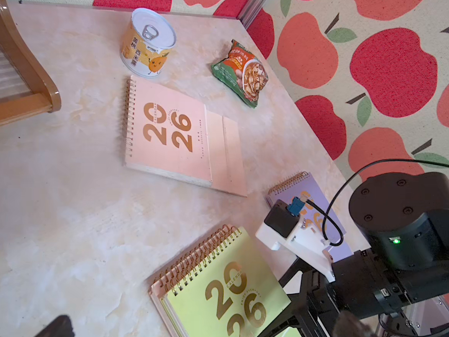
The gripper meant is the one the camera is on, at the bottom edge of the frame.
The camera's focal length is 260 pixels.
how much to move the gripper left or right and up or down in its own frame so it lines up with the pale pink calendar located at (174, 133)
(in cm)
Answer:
Move 3.8 cm left and 3.3 cm down.
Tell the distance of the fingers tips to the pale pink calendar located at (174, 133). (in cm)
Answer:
32.6 cm from the fingertips.
